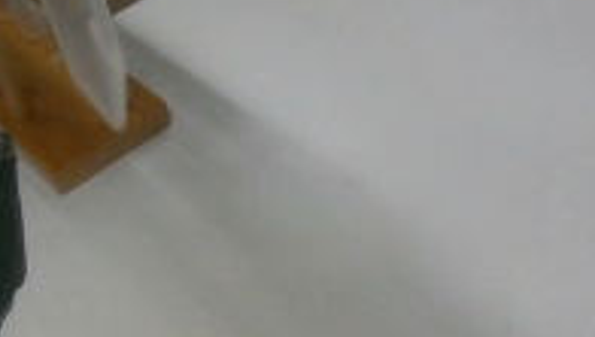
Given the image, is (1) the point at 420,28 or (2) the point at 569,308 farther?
(1) the point at 420,28

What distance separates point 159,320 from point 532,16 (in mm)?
277

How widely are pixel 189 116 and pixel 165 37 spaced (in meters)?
0.073

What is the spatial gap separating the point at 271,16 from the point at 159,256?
0.180 meters

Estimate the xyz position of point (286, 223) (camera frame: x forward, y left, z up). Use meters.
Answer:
(0.296, 0.005, -0.024)

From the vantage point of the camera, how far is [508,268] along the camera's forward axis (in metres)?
0.278

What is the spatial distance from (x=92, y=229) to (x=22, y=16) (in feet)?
0.428

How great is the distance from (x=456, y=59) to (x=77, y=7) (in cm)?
25.2

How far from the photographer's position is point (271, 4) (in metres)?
0.409

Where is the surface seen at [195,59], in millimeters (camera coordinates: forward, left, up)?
(375, 59, 63)

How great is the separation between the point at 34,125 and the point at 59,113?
0.043 ft

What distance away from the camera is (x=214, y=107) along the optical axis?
0.348 m

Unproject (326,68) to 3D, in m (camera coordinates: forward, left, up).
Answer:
(0.367, -0.016, 0.056)

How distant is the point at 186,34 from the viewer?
0.390m

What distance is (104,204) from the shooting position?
1.001 feet

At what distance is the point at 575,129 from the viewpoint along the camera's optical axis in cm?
33.0

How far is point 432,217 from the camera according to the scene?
297mm

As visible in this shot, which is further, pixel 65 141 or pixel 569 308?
pixel 65 141

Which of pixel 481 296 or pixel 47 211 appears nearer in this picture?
pixel 481 296

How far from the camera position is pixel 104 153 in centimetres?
31.4

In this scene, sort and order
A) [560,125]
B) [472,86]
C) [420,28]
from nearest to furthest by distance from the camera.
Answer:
[560,125], [472,86], [420,28]

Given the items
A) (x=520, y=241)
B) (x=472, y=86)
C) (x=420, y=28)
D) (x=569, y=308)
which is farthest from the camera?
(x=420, y=28)

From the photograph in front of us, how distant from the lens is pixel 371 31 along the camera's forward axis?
38.8 cm
